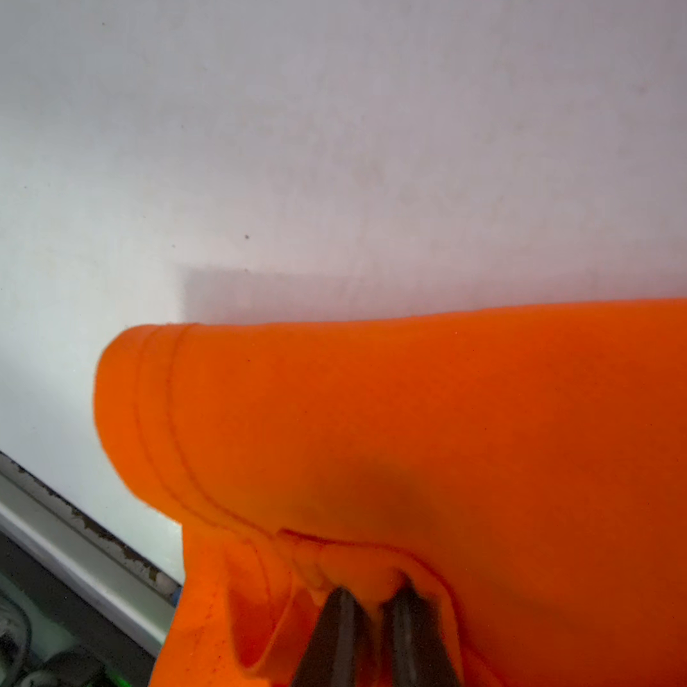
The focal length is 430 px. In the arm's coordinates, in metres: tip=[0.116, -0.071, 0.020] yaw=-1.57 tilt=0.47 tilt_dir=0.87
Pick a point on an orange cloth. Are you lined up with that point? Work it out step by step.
Orange cloth: pixel (686, 498)
Where the gripper would land: (380, 616)
Gap right in the image: about 0.052 m
Gap up in the image: about 0.037 m
Image right, in the arm's axes = (cos(yaw), sin(yaw)) = (cos(-1.57), sin(-1.57)) = (0.001, -1.000)
Image up, in the arm's axes = (-sin(yaw), cos(yaw)) = (1.000, 0.001)
Move = gap right * image right + gap up * image up = 0.052 * (0.001, -1.000) + 0.037 * (1.000, 0.001) = (0.037, -0.052) m
New position = tip + move = (0.116, -0.071) + (0.037, -0.052) = (0.153, -0.123) m
Distance to move = sqrt(0.037^2 + (-0.052)^2) = 0.064 m
Lined up (within 0.02 m)? 0.064 >= 0.02, so no
